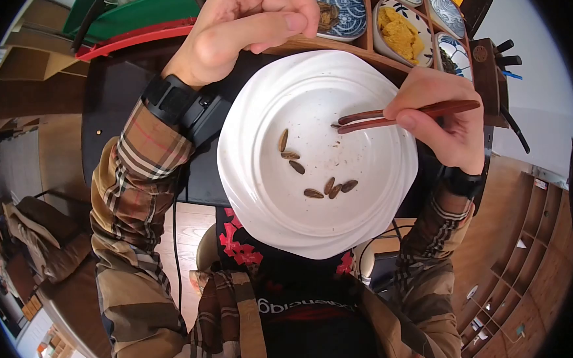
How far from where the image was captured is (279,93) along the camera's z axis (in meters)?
0.169

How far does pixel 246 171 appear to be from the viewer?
183 mm

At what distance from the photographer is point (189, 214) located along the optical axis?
98.2 cm

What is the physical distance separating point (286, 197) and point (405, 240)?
0.252 meters

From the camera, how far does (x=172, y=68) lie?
121 mm

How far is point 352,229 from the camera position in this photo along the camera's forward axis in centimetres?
21.4

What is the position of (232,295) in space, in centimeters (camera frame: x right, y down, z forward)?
(-7.7, 17.1, 25.3)

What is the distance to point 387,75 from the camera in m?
0.178

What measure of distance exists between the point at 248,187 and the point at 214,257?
0.396 metres

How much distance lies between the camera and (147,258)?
0.178 m

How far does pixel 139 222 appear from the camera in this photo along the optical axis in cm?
17.6

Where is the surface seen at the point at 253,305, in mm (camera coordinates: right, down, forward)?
(-42, 168, 228)

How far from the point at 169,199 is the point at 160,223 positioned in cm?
4.5

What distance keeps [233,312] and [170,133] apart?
0.747 ft

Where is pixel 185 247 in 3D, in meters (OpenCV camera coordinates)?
(-0.593, 0.401, 1.035)

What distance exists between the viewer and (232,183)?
0.185 meters
